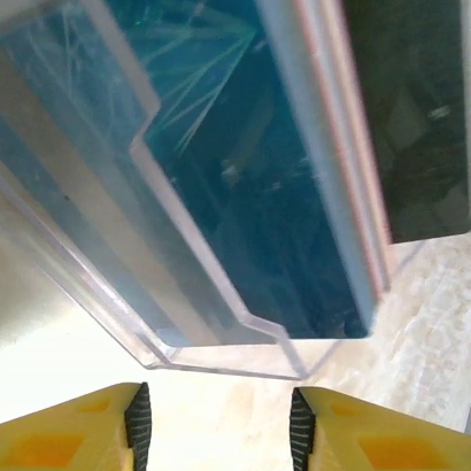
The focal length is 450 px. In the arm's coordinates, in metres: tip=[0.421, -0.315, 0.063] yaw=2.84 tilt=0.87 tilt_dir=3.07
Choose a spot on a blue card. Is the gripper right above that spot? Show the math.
Blue card: pixel (237, 170)
Where the gripper would land: (103, 341)
Gap right in the image ≈ -0.003 m
Gap up in the image ≈ 0.050 m
Image right, in the arm's axes = (cos(yaw), sin(yaw)) = (cos(2.84), sin(2.84)) = (-0.955, 0.297)
Image up, in the arm's axes = (-sin(yaw), cos(yaw)) = (-0.297, -0.955)
Move = gap right · image right + gap up · image up = -0.003 · (-0.955, 0.297) + 0.050 · (-0.297, -0.955) = (-0.012, -0.049) m
Target = tip + move = (0.421, -0.315) + (-0.012, -0.049) = (0.409, -0.364) m
Distance to move = √((-0.012)² + (-0.049)²) = 0.050 m
Lined up (within 0.02 m)? 0.050 ≥ 0.02, so no
